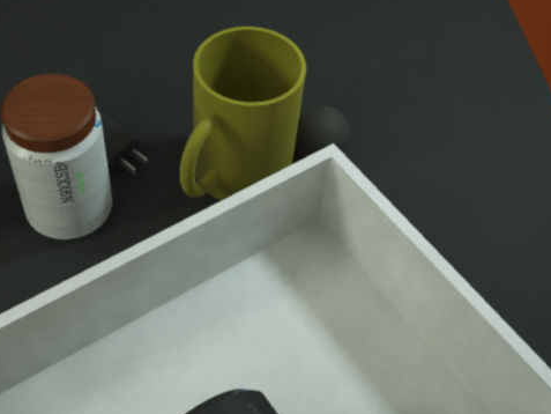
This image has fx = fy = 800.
What's the camera's distance to the mug seen at 237,126 in centimeters?
around 53.0 cm

How far do you reckon the mug seen at 237,126 is from pixel 348,227 in centimeters?
around 10.4 cm

How far away from the viewer does pixel 467,295 sit in centimeters?
around 47.8 cm

